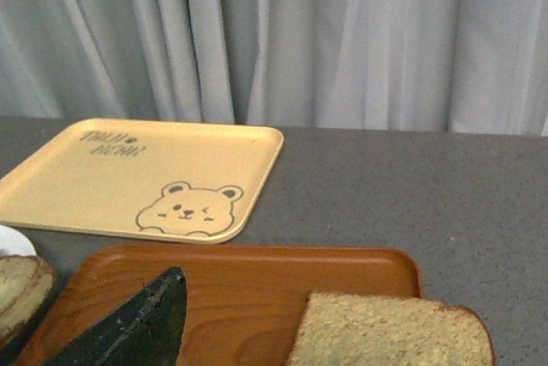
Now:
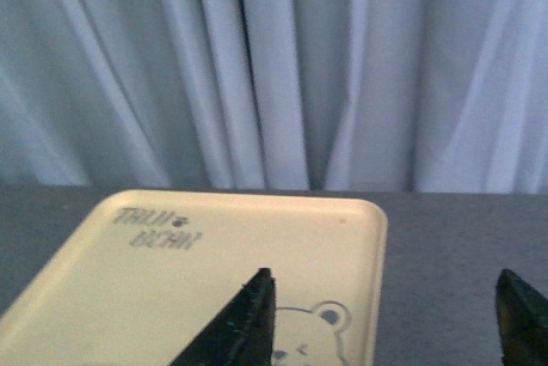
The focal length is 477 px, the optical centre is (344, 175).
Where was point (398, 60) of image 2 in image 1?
[296, 21]
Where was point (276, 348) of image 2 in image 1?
[187, 209]
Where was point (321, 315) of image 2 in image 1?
[223, 192]
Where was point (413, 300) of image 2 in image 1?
[291, 187]
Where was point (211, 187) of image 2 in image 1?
[160, 120]
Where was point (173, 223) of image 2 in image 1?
[125, 140]
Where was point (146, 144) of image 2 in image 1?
[109, 82]
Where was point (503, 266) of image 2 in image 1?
[362, 169]
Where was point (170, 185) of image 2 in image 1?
[127, 119]
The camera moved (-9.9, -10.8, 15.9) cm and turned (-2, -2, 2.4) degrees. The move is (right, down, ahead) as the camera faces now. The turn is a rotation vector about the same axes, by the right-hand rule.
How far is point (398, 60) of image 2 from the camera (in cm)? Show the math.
Match in image 1: (296, 21)
Lens distortion: small
Without the rotation = (296, 21) rotated by (2, 2, -2.4) degrees = (305, 5)
Shift in x = 305 - 398 = -93 px
Pixels from centre = 305 - 344 = -39 px
Depth = (focal length · move right - pixels from centre · move ahead) / shift = (477 · (-9.9) - (-39) · 15.9) / (-93) = (-4722.3 - (-620.1)) / (-93) = -4102.2 / (-93) = 44.1 cm
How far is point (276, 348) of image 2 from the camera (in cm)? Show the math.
Match in image 1: (187, 209)
Lens distortion: small
Without the rotation = (187, 209) rotated by (2, 2, -2.4) degrees = (207, 198)
Shift in y = 198 - 348 = -150 px
Pixels from centre = 198 - 175 = 23 px
Depth = (focal length · move down - pixels from centre · move ahead) / shift = (477 · (-10.8) - 23 · 15.9) / (-150) = (-5151.6 - 365.7) / (-150) = -5517.3 / (-150) = 36.8 cm
